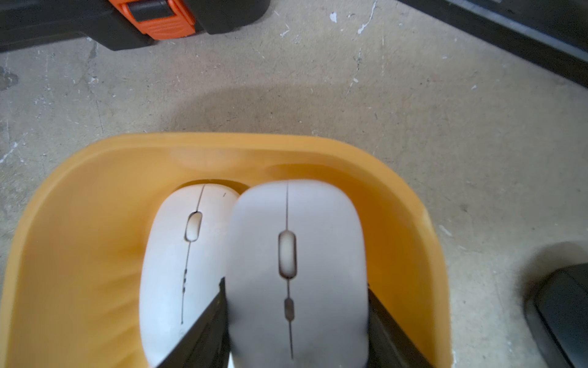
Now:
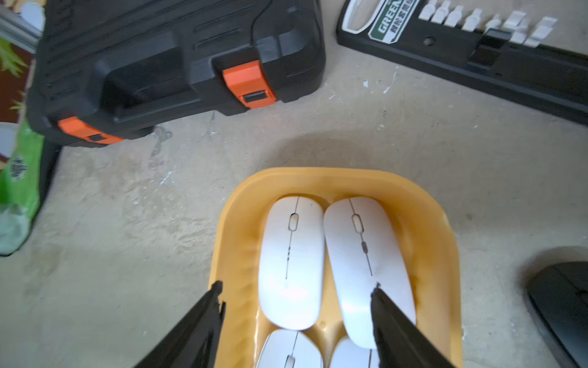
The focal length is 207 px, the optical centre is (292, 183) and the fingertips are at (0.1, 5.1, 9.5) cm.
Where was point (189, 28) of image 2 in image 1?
out of view
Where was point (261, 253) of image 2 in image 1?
[141, 280]
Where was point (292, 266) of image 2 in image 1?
[190, 301]
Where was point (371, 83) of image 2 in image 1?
[341, 17]
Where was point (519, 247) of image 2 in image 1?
[519, 244]
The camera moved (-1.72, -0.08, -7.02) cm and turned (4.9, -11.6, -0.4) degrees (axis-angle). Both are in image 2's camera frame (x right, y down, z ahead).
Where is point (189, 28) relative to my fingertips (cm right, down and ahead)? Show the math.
Same point in image 1: out of view, so can't triangulate
Estimated depth ≈ 19.3 cm
Right of the camera ≈ -9.7 cm
Down from the camera ≈ -13.5 cm
From the fingertips = (right, down, depth) − fingertips = (-9.7, -13.5, 19.3) − (0.1, 5.1, 9.5) = (-9.8, -18.6, 9.8) cm
If I closed now, would that point be between the fingertips? no
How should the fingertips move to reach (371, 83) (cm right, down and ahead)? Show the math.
Same point in image 1: (341, 17)
Lens distortion: small
Without the rotation = (341, 17) rotated by (-4.9, 11.6, 0.4) degrees = (384, 35)
Shift in y = 35 − 83 = -48 px
Pixels from centre = 35 − 183 = -148 px
Depth = (focal length × move down − pixels from centre × move ahead) / shift = (207 × (-0.08) − (-148) × (-7.02)) / (-48) = (-16.56 − 1038.96) / (-48) = -1055.52 / (-48) = 22.0 cm
Right of the camera ≈ 8.5 cm
Down from the camera ≈ -9.9 cm
From the fingertips = (right, down, depth) − fingertips = (8.5, -9.9, 22.0) − (0.1, 5.1, 9.5) = (8.4, -15.0, 12.5) cm
If I closed now, would that point be between the fingertips? no
